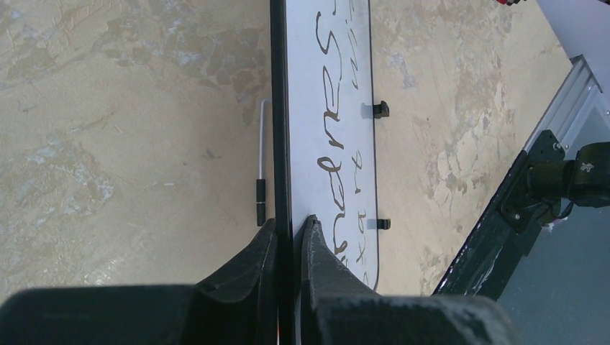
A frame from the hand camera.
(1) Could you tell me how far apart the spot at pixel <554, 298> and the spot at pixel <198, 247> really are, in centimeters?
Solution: roughly 63.4 cm
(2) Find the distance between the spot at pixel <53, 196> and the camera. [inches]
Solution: roughly 11.3 in
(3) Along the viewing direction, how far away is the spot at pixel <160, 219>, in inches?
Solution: roughly 12.6 in
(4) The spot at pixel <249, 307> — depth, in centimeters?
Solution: roughly 6.4 cm
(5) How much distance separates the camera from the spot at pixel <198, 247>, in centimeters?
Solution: roughly 33.5 cm
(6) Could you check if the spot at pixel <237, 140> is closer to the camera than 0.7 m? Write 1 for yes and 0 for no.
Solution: 1
